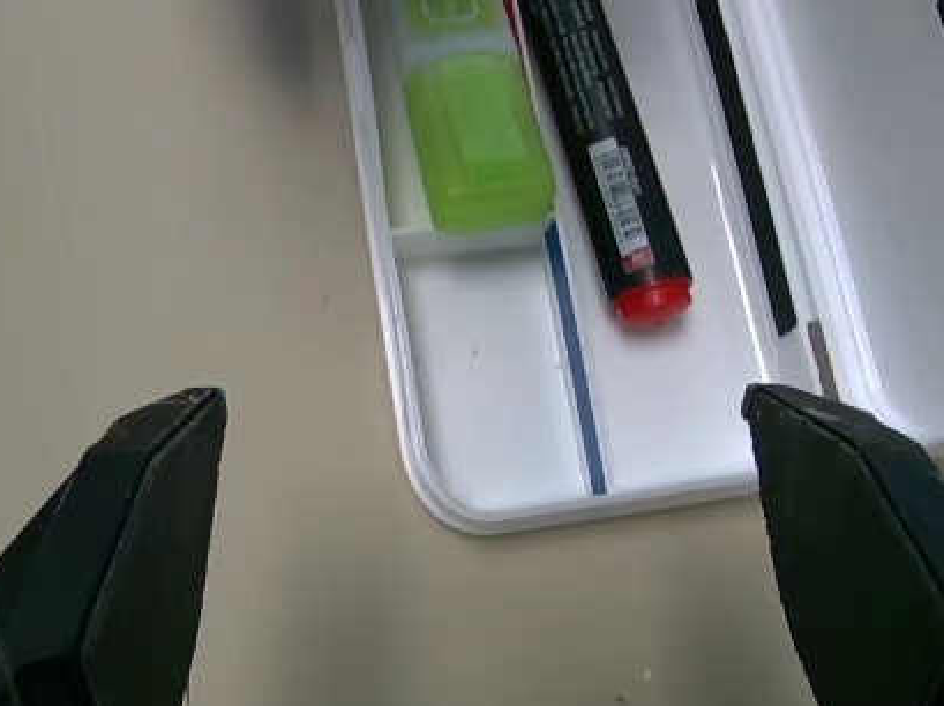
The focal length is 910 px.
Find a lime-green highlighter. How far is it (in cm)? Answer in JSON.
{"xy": [472, 121], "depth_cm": 18.3}
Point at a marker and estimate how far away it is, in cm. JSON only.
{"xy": [605, 148], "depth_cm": 19.5}
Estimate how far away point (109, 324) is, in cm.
19.5
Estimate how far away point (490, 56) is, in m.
0.189
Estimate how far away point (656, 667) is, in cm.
18.5
